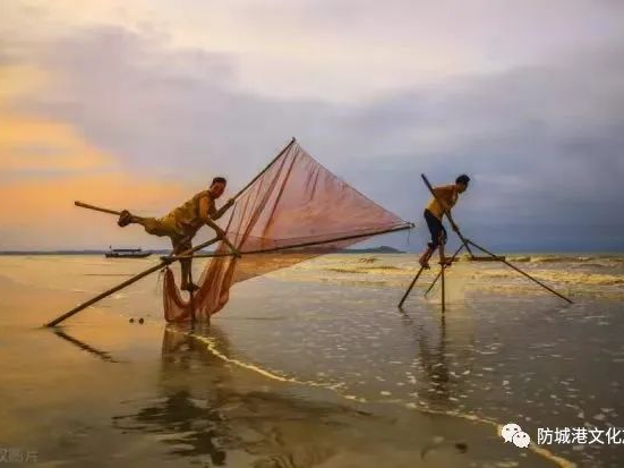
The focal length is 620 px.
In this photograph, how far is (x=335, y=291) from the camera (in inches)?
736

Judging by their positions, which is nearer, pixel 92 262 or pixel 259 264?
pixel 259 264

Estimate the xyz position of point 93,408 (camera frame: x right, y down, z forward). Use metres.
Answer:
(-1.74, 1.39, 5.01)

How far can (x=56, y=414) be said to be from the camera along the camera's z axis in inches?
190

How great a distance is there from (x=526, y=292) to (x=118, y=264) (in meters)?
39.9

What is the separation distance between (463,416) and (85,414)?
2905mm

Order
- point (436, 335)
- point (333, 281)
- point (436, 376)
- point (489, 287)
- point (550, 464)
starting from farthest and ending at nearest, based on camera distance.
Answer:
point (333, 281)
point (489, 287)
point (436, 335)
point (436, 376)
point (550, 464)

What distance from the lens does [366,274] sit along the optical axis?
3004 cm

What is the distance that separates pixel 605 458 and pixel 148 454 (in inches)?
111

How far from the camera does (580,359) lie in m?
7.12

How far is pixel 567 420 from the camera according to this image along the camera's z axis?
4639 mm

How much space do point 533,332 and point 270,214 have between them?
4493 mm

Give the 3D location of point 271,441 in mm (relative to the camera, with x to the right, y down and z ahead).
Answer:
(-270, 1373, 4144)

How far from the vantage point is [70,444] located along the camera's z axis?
4.09m

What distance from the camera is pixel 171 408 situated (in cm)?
500

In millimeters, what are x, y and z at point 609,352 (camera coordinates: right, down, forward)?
(3636, 1452, 7537)

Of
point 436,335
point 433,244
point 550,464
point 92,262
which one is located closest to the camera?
point 550,464

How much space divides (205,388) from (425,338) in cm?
404

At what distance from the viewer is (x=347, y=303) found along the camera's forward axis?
1475cm

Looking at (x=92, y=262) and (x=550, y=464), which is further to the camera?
(x=92, y=262)

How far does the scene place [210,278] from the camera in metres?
10.6

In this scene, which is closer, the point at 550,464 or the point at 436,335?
the point at 550,464

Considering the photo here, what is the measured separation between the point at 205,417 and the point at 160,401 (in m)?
0.70
